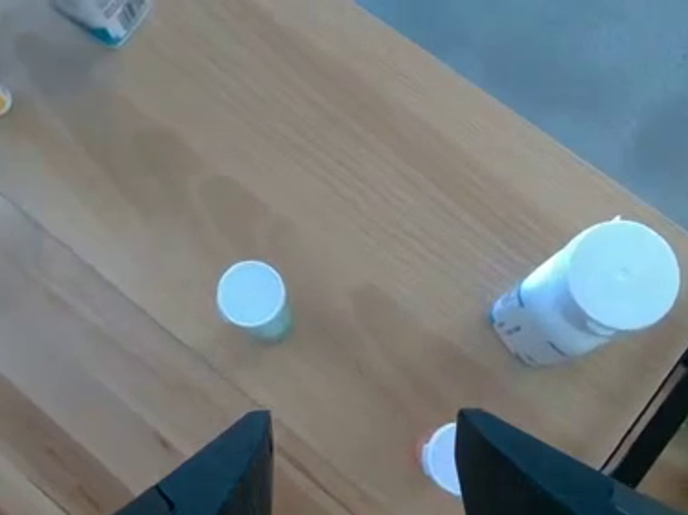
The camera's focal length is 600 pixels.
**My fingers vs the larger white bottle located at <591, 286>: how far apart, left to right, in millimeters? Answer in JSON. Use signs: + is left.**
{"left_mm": -83}

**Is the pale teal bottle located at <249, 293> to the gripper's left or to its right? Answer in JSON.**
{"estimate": "left"}

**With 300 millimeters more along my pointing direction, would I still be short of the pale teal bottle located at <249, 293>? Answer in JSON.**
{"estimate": false}

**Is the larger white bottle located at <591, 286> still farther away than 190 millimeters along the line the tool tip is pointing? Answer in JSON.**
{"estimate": false}

